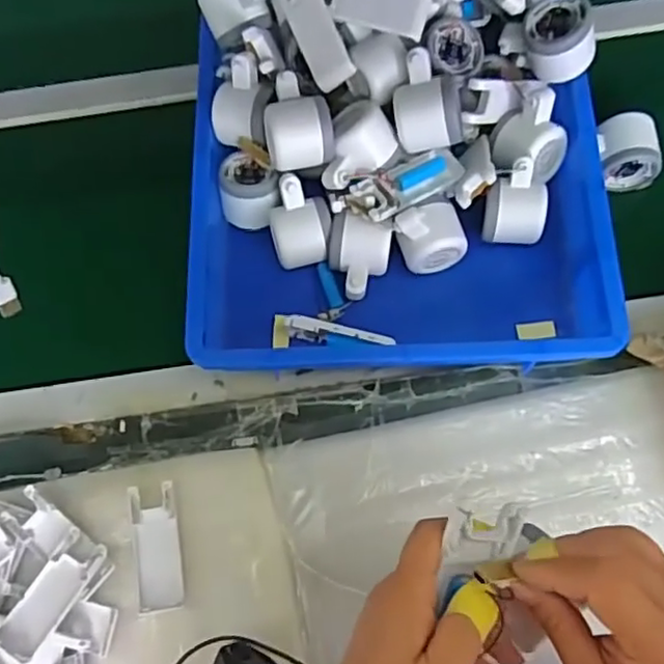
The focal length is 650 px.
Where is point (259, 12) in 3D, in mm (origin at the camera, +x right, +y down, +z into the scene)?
(-67, -294, 623)

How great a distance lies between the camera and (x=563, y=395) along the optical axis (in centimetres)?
59.1

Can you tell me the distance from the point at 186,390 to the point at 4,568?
0.692ft

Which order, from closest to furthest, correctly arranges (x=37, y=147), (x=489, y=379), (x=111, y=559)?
(x=111, y=559)
(x=489, y=379)
(x=37, y=147)

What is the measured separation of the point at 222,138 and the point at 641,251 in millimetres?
714

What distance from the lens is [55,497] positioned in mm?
553

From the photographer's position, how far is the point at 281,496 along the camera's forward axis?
0.56 meters

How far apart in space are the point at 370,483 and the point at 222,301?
0.717ft

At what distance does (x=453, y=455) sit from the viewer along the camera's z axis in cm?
57.0

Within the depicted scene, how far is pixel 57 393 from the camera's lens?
609 mm

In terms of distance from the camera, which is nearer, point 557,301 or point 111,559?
point 111,559

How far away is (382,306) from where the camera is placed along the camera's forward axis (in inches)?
24.58

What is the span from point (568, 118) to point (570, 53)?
0.06m

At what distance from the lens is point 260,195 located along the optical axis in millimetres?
620

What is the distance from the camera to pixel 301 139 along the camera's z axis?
22.86 inches

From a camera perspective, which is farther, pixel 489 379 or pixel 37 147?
pixel 37 147

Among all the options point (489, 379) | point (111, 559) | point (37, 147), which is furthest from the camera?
point (37, 147)

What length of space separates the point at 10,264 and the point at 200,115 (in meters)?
0.30

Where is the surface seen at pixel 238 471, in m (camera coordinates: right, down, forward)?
(-0.082, 0.122, 0.567)

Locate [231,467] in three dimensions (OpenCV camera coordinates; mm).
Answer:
(-88, 119, 568)

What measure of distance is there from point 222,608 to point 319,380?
0.21 m

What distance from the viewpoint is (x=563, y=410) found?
585 mm
